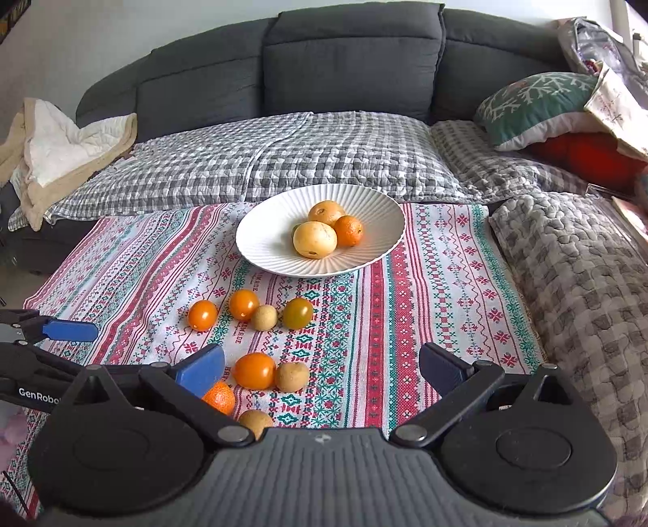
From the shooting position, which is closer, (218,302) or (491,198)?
(218,302)

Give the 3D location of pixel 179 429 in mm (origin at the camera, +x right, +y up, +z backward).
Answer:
(-30, -33, -53)

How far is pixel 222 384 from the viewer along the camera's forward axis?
0.222m

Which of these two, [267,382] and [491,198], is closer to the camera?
[267,382]

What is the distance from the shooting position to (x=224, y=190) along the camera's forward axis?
50.1cm

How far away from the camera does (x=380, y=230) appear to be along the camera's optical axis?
1.200 ft

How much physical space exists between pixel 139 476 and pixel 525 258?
0.403 metres

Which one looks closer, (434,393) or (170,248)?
(434,393)

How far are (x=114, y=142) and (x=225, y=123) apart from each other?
0.528m

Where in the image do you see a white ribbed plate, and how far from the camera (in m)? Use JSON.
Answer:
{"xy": [267, 243], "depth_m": 0.377}

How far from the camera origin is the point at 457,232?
1.252 ft

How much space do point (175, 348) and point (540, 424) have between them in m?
0.305

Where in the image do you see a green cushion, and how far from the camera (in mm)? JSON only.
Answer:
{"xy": [534, 105], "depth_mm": 365}

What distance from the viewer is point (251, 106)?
0.902m

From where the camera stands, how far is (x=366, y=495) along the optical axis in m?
0.040

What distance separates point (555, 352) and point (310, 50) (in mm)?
991

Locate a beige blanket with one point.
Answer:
[60, 150]

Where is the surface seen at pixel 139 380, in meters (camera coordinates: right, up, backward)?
(-0.056, -0.032, -0.076)

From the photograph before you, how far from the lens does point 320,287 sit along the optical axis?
12.65 inches

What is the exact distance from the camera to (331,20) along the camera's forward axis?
71.7 cm
